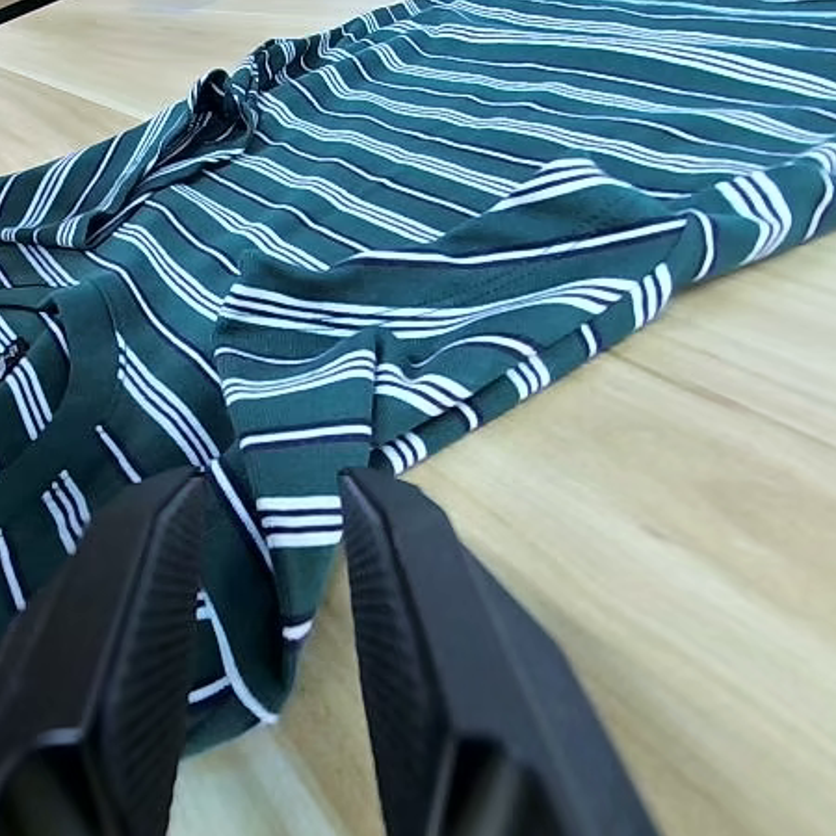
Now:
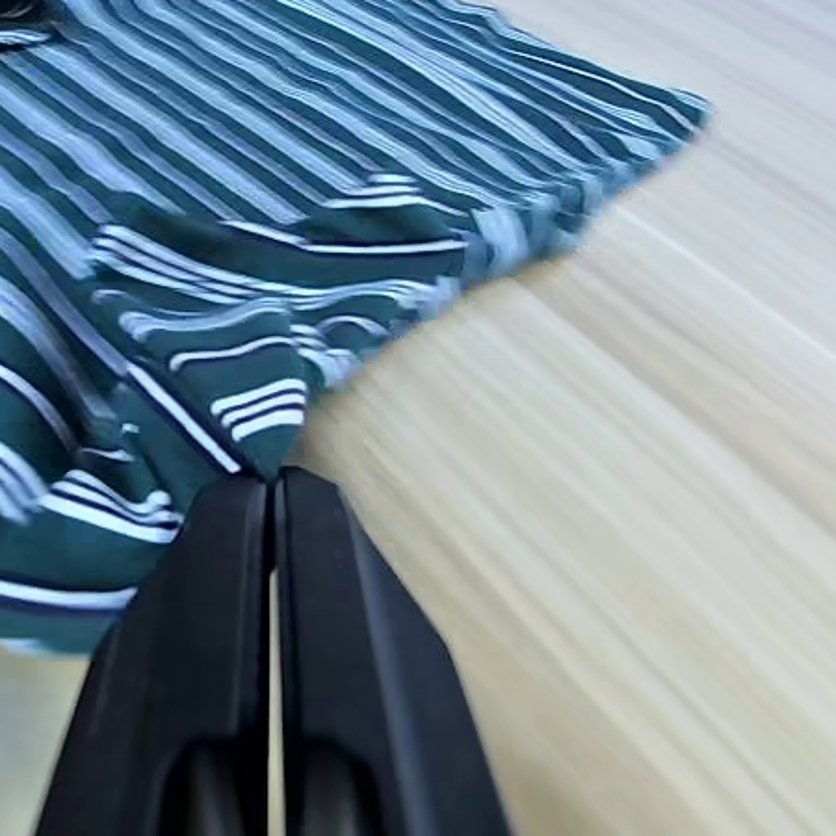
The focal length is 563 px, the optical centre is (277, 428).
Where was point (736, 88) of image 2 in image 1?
out of view
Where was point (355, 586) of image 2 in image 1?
on the gripper
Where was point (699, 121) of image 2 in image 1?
out of view
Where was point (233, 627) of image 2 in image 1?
on the gripper
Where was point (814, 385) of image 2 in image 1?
out of view
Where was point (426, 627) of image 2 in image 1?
on the gripper
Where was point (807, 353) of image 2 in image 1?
out of view
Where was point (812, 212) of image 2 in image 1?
out of view
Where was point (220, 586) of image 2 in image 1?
on the gripper
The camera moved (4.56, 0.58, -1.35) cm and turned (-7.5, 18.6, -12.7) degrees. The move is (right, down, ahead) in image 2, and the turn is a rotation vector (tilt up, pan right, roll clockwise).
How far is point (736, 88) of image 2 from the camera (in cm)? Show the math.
In image 1: out of view, so can't triangulate
Estimated depth ≈ 32.3 cm
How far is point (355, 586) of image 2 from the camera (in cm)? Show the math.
In image 1: it moves with the camera, so can't triangulate
Estimated depth ≈ 6.7 cm
